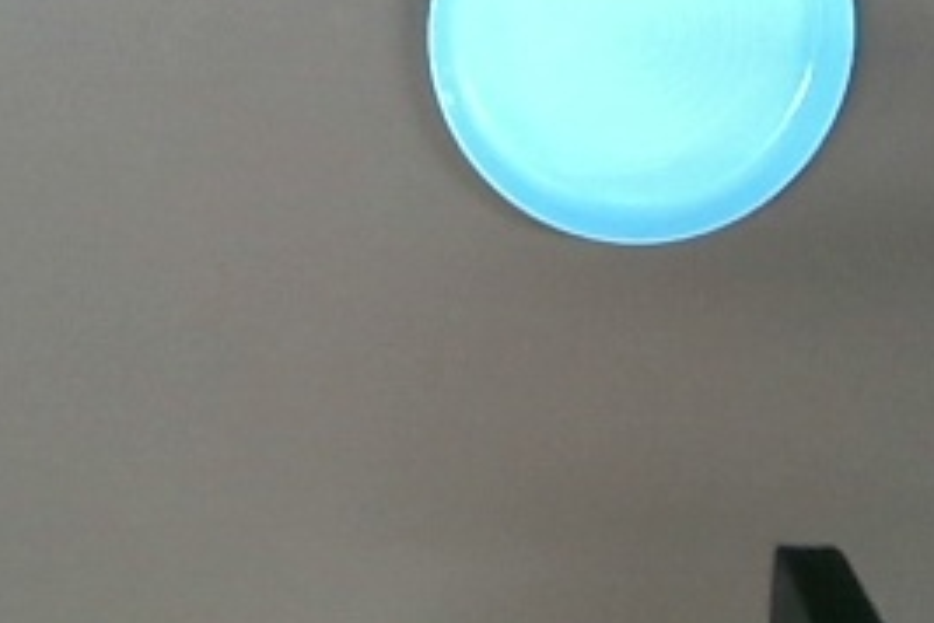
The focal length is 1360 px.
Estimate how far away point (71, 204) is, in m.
0.63
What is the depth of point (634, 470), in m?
0.64
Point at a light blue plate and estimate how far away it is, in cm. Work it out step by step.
Pixel: (641, 8)
Opposite edges: (432, 31), (855, 31)
Size in pixels = 855 - 432 = 423 px
Physical size ≈ 18.6 cm
Distance = focal length × physical size / size in pixels = 1360 × 18.6 / 423 = 59.8 cm
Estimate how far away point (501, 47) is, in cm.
60.8
